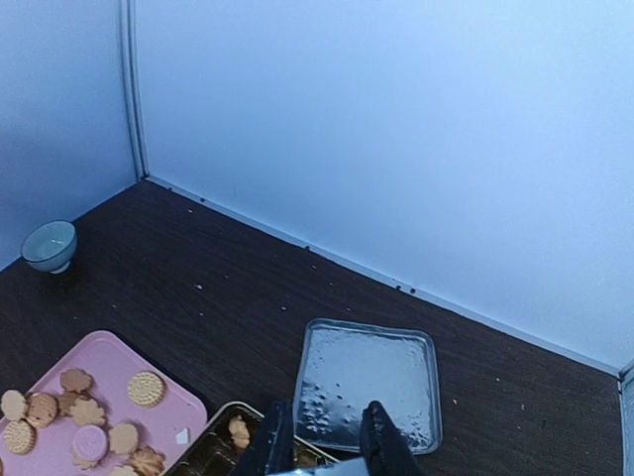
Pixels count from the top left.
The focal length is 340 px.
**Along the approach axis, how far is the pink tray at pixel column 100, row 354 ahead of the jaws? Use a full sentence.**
Ignoring sideways offset, the pink tray at pixel column 100, row 354 is ahead of the fingertips along the gripper's axis by 21.0 cm.

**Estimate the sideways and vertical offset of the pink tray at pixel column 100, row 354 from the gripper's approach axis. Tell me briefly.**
Go 30.3 cm to the left and 20.9 cm down.

